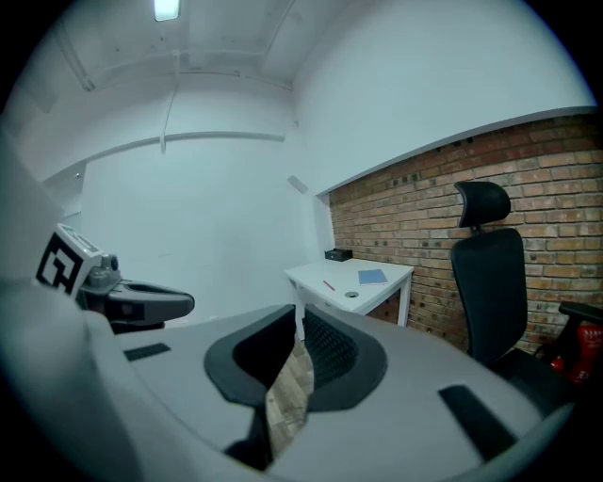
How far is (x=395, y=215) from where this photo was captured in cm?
86.8

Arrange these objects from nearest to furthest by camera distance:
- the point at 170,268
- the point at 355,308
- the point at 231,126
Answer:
the point at 355,308 < the point at 170,268 < the point at 231,126

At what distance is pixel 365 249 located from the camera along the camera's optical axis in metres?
1.15

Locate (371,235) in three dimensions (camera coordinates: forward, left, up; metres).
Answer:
(1.071, -0.567, 0.018)

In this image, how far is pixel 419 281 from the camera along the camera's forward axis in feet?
2.46

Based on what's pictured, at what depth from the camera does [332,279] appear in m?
0.87

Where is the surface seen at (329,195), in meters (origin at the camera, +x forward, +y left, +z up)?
(1.462, -0.304, 0.453)

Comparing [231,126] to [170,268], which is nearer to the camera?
[170,268]

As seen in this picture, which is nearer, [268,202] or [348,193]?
[348,193]

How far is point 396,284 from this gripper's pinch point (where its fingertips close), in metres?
0.79

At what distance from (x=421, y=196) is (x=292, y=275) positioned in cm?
103.3

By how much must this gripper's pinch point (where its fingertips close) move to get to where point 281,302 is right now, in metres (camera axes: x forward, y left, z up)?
(1.305, 0.196, -0.625)

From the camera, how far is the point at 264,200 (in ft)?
4.40

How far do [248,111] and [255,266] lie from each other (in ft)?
5.45

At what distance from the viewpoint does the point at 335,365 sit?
0.215 ft

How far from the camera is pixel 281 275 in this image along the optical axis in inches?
55.60

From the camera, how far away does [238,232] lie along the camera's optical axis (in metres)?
1.24

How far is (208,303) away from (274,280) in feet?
2.18

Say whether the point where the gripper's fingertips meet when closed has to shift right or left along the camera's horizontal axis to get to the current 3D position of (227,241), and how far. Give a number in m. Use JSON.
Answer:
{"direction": "left", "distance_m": 0.643}

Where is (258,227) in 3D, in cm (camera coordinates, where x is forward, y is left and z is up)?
(131.7, 39.7, 10.1)

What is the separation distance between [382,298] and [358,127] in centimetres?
108.9

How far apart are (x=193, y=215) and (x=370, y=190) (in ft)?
4.84

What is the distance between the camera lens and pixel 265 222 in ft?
4.41

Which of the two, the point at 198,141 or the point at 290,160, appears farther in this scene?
the point at 290,160

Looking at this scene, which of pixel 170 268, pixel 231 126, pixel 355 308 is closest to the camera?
pixel 355 308

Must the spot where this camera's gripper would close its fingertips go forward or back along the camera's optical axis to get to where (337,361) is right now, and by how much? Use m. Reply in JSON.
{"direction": "back", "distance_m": 0.042}

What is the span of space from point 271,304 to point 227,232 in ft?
2.71
